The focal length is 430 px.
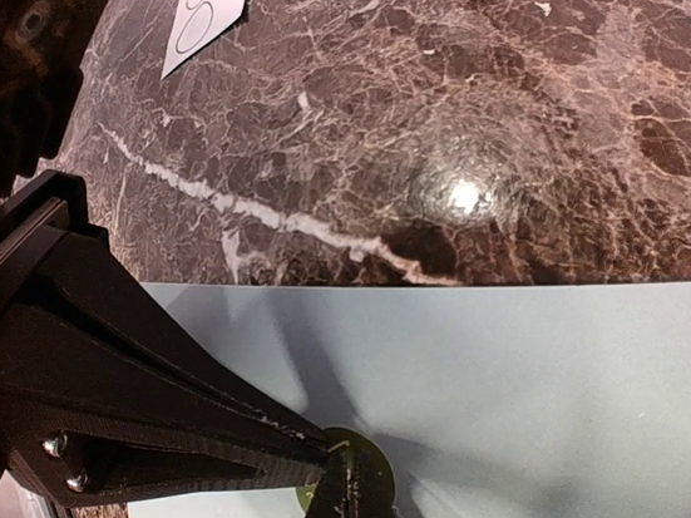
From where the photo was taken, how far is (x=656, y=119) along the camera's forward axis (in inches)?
2.90

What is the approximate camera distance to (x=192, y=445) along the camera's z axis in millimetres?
79

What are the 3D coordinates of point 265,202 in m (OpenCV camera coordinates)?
(-0.026, -0.018, 0.137)

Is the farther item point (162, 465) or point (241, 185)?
point (241, 185)

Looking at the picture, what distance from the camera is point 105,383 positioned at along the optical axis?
71 millimetres

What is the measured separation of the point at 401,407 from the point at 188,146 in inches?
5.48

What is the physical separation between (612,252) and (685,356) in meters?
0.03

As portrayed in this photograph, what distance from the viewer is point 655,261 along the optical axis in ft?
0.23

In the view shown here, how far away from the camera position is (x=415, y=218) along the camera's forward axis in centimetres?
10.5

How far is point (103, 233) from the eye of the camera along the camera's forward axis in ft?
0.40

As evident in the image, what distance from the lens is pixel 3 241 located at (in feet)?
0.27

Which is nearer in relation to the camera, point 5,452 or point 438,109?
point 5,452

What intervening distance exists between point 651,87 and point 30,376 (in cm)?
14.0

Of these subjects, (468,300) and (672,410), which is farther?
(468,300)

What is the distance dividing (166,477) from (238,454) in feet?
0.09

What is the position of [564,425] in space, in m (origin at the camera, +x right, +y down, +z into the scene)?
(0.044, 0.034, 0.075)

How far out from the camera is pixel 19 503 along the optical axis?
0.26m

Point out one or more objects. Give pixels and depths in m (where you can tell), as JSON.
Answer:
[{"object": "white strip", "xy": [203, 4], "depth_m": 0.199}, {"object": "small yellowish sticker", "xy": [379, 462]}]
